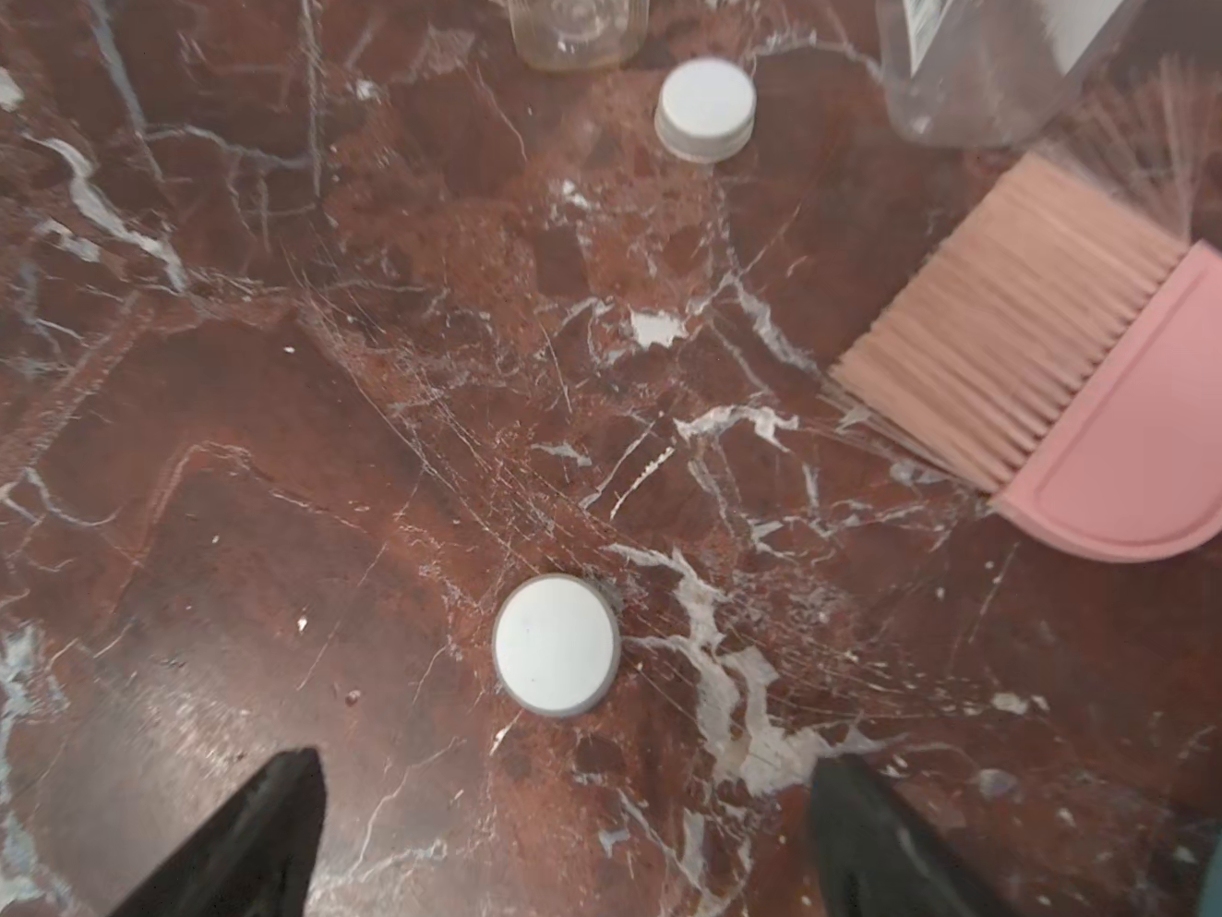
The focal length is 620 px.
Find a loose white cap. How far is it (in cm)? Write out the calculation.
Location: (556, 645)
Opposite edges: (492, 645), (621, 645)
Apparent span = 621 - 492 = 129 px
Physical span ~ 4.0 cm
Distance = focal length * physical span / apparent span = 620 * 4.0 / 129 = 19.2 cm
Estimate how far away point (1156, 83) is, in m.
0.256
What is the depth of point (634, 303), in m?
0.240
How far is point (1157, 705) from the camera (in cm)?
18.5
